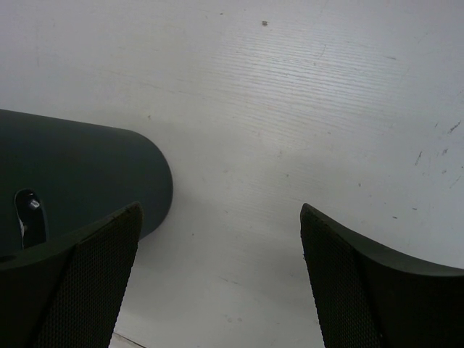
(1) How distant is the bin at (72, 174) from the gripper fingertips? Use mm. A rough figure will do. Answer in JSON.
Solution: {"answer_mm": 138}
